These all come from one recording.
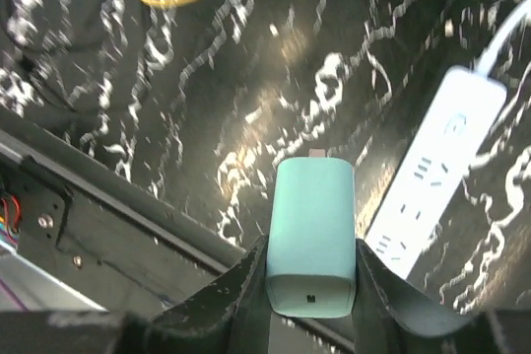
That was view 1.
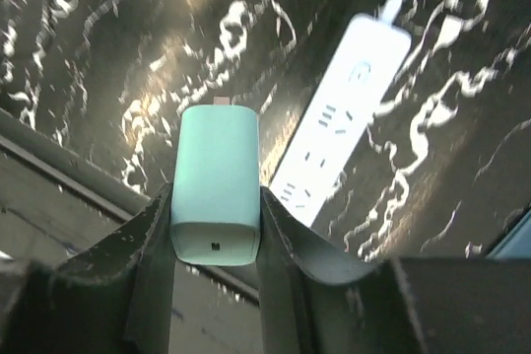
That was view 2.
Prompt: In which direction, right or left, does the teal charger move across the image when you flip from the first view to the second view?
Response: Left

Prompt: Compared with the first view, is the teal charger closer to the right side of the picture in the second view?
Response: No

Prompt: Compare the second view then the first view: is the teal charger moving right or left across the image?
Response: Right

